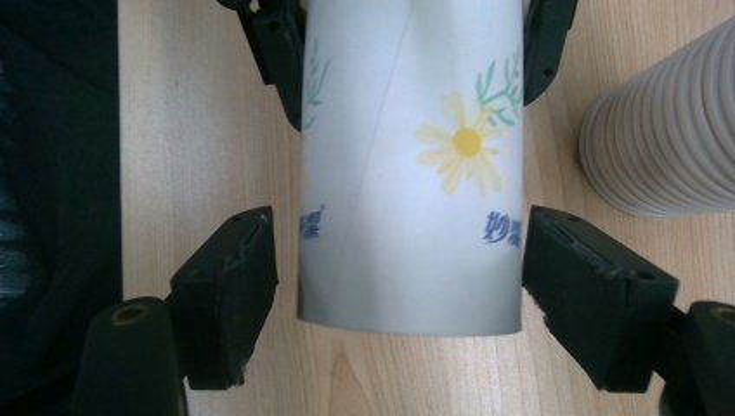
[INFO] the point at (314,318) camera depth: 8.3 cm
[INFO] the point at (647,165) depth estimate: 15.6 cm
[INFO] camera range to the point at (418,255): 7.5 cm
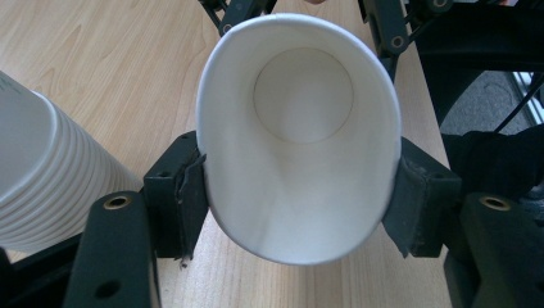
[INFO] the point at (190,148) camera depth: 8.5 cm
[INFO] the point at (98,173) depth estimate: 15.6 cm
[INFO] camera range to the point at (439,14): 12.2 cm
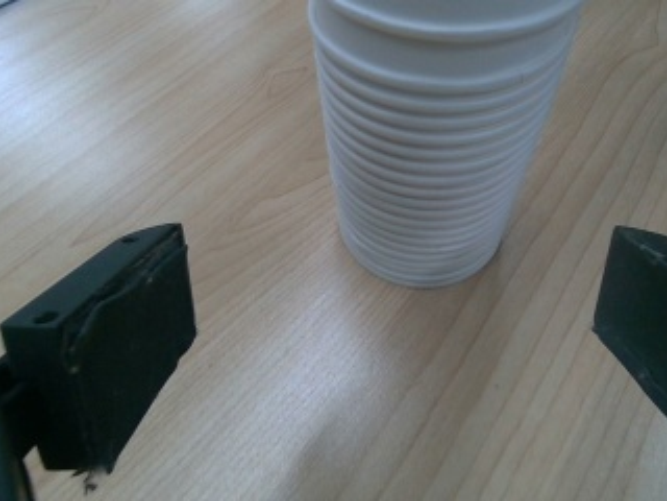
[INFO] the point at (324,464) camera depth: 15.2 cm
[INFO] the point at (499,358) depth estimate: 16.4 cm
[INFO] camera range to the point at (415,21): 9.5 cm
